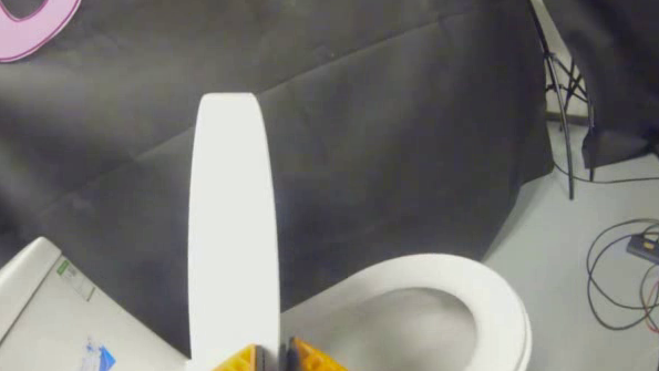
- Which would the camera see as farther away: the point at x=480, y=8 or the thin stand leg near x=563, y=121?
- The thin stand leg near x=563, y=121 is the farther one.
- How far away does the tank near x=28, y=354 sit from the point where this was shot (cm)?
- Its depth is about 21.5 cm.
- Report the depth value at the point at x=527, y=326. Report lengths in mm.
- Roughly 332 mm from the viewpoint.
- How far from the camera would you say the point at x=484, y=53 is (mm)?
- About 724 mm from the camera.
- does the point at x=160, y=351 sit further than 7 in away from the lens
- yes
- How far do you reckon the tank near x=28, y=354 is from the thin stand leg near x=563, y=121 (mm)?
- roughly 1356 mm
